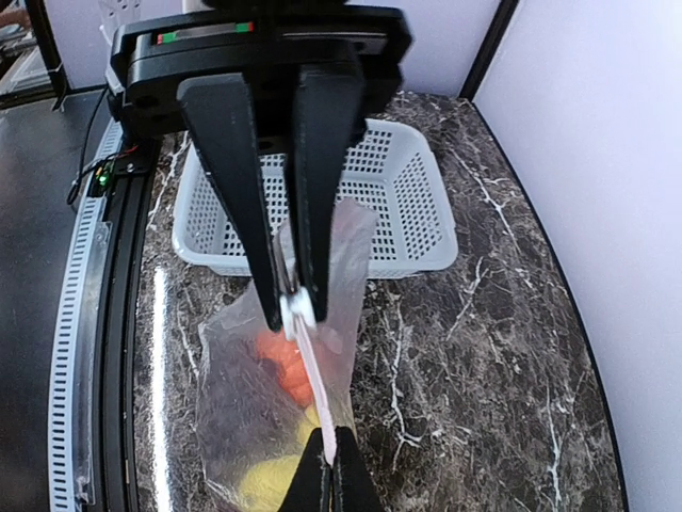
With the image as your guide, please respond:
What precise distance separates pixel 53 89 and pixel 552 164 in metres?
1.098

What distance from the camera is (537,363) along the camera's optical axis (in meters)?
0.490

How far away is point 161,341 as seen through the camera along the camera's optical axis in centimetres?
42.8

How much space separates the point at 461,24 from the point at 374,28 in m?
0.818

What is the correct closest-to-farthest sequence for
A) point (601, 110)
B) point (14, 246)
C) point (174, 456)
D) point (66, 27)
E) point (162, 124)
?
point (162, 124) → point (174, 456) → point (14, 246) → point (601, 110) → point (66, 27)

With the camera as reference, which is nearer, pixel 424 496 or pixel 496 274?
pixel 424 496

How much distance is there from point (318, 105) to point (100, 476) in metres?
0.470

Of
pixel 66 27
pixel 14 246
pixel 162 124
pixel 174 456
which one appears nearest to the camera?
pixel 162 124

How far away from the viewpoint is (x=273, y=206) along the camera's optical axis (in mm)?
552

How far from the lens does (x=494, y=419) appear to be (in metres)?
0.438

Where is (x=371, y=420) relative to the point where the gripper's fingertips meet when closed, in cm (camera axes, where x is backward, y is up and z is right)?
(-32.7, -15.1, 5.0)

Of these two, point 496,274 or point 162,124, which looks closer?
point 162,124

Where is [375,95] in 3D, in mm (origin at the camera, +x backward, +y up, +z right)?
(-135, 64, 18)

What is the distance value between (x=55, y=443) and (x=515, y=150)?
3.224 ft

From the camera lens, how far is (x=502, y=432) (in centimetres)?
42.9

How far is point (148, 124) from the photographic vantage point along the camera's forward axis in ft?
0.396

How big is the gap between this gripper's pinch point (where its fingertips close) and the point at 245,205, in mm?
71

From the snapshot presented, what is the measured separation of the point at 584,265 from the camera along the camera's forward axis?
556mm

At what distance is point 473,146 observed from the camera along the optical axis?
0.724 meters

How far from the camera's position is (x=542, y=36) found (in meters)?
0.579

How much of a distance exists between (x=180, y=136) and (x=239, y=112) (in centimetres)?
61.1

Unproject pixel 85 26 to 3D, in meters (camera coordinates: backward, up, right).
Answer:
(-0.538, 0.481, -0.513)

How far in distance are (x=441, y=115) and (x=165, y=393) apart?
30.01 inches

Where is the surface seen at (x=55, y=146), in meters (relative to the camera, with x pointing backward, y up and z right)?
(-0.563, 0.219, -0.548)

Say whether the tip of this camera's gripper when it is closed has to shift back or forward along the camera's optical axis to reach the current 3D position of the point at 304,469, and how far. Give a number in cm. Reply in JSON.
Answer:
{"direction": "back", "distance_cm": 2.3}

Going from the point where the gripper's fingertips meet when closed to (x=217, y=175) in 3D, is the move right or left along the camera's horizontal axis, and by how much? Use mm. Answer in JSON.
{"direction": "left", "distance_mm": 31}

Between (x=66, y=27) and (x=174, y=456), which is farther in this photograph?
(x=66, y=27)
